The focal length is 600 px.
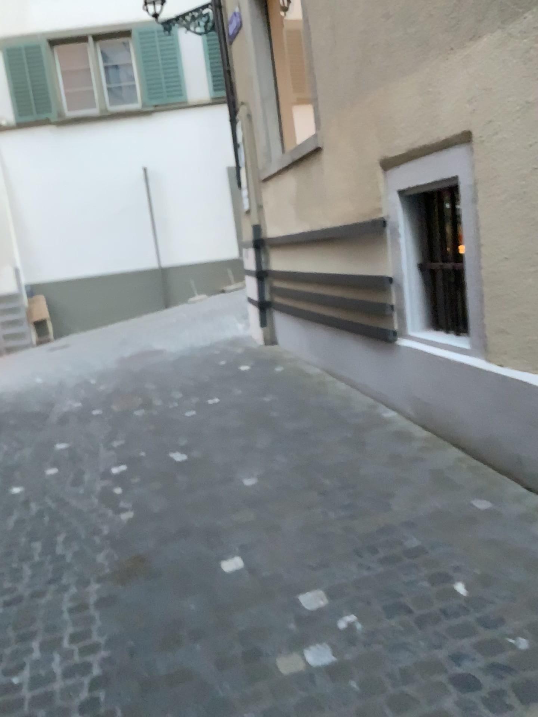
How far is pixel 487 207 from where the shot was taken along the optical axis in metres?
2.79

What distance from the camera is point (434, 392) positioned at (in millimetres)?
3613

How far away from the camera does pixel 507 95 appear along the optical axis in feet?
8.30

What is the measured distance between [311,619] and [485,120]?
2.23 meters

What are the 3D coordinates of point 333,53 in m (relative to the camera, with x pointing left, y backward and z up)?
(-0.46, -4.20, 2.08)

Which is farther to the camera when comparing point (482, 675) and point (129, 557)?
point (129, 557)

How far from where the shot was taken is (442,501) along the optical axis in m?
2.83

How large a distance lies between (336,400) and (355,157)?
5.90ft

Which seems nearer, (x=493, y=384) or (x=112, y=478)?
(x=493, y=384)

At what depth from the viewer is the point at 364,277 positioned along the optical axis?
14.4ft

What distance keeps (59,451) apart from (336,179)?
2985mm

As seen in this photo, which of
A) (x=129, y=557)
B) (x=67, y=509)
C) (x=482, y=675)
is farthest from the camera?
(x=67, y=509)

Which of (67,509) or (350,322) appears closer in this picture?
(67,509)

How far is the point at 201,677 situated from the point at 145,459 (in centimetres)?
227

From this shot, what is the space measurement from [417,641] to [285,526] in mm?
1008

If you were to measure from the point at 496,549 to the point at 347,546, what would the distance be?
0.60 m

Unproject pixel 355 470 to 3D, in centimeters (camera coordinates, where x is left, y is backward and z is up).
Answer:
(-49, -336, -67)

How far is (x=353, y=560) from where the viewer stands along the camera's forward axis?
2488 millimetres

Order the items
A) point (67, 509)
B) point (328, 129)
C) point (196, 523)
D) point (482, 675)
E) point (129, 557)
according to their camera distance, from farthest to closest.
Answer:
point (328, 129), point (67, 509), point (196, 523), point (129, 557), point (482, 675)

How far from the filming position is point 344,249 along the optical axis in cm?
475

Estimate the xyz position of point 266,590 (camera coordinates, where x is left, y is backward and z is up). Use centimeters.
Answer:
(1, -238, -95)

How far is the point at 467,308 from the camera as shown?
10.8 feet

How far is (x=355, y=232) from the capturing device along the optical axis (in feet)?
14.7
